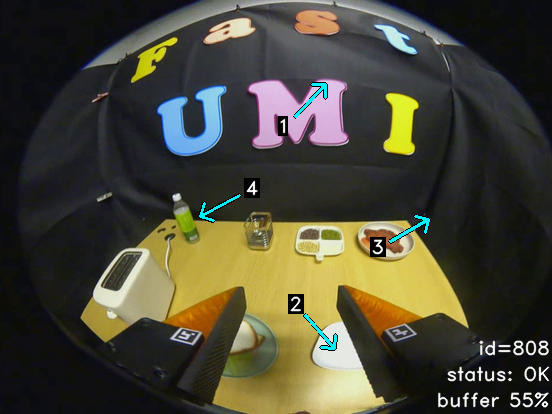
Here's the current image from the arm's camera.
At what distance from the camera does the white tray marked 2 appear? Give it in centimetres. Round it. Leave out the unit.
25
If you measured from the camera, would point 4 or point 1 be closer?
point 1
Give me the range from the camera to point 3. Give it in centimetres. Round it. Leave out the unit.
73
